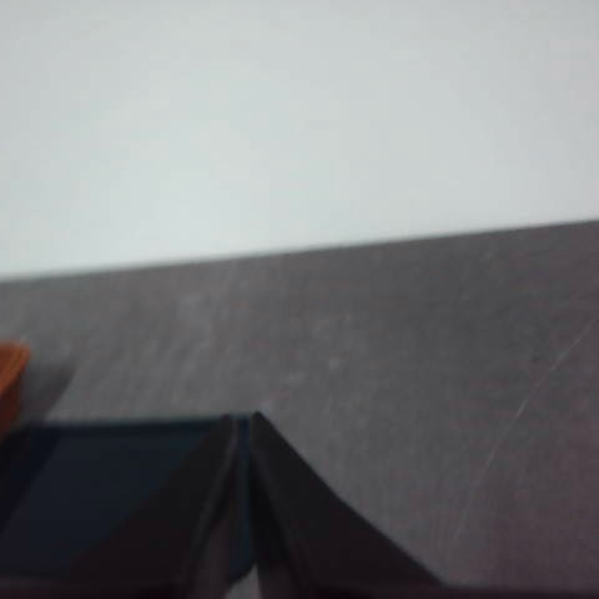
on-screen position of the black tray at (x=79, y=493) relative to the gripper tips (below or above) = Below
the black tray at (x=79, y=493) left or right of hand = Left
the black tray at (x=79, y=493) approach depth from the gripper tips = 29 centimeters
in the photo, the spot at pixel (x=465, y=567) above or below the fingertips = Below
